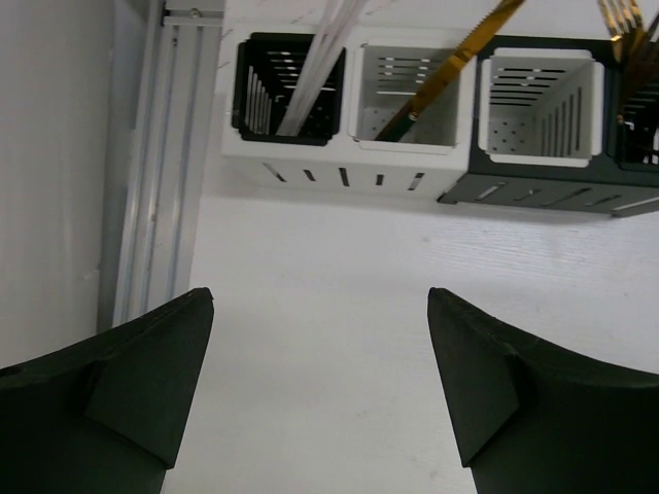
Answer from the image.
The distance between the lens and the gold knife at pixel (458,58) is 28.6 cm.
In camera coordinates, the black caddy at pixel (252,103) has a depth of 34.2 cm.
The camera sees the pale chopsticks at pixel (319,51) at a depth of 30.4 cm.
